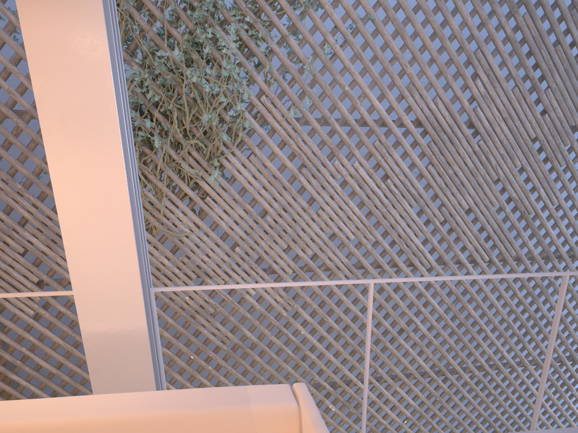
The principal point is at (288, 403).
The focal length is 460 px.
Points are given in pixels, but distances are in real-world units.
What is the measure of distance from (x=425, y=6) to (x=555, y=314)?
204 cm

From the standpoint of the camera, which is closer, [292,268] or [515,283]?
[292,268]

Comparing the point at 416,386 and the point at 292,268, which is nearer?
the point at 292,268

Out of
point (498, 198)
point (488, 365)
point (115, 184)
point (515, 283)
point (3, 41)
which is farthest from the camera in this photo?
point (488, 365)

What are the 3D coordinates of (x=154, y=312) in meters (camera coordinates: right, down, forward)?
(-0.34, -0.23, 1.17)

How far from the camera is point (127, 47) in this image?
2178mm

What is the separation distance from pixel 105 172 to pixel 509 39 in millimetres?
2710

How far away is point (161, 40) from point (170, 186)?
617mm

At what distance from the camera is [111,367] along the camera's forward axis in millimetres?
1109

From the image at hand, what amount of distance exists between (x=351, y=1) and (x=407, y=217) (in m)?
1.90

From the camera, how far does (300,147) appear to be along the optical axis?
2.47 metres

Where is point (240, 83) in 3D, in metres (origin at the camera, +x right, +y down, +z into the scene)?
(-0.23, -1.52, 2.22)

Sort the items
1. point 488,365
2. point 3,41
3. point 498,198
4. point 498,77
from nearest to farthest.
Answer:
1. point 3,41
2. point 498,77
3. point 498,198
4. point 488,365

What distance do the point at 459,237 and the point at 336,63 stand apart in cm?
176

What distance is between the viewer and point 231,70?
7.34 feet

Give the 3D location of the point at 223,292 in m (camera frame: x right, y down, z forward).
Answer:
(-0.37, -0.63, 2.66)

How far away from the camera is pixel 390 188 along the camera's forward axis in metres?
2.68

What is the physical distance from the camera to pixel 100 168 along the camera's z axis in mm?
947

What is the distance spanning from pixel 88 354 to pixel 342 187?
2.08m

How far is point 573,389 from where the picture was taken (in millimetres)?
3625

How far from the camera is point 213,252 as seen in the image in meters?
2.57

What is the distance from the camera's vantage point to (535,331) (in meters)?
4.60

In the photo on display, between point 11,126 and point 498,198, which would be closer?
point 498,198
